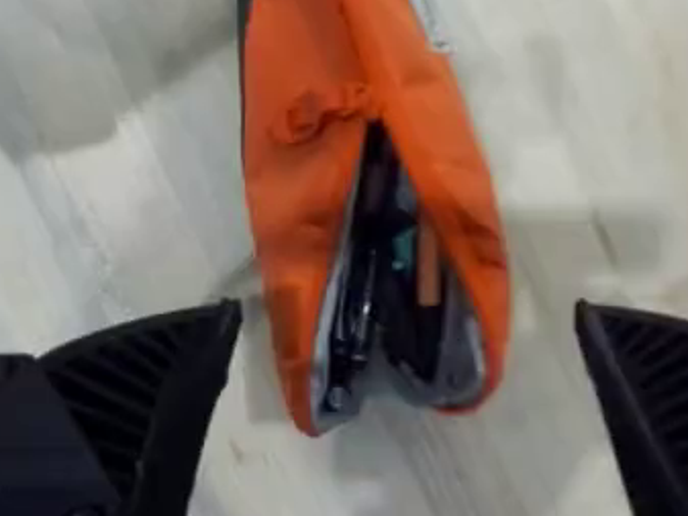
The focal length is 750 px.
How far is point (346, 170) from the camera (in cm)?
28.2
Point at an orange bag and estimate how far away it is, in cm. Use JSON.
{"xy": [348, 80], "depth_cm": 28.5}
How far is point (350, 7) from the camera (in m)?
0.279
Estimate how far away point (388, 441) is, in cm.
38.0
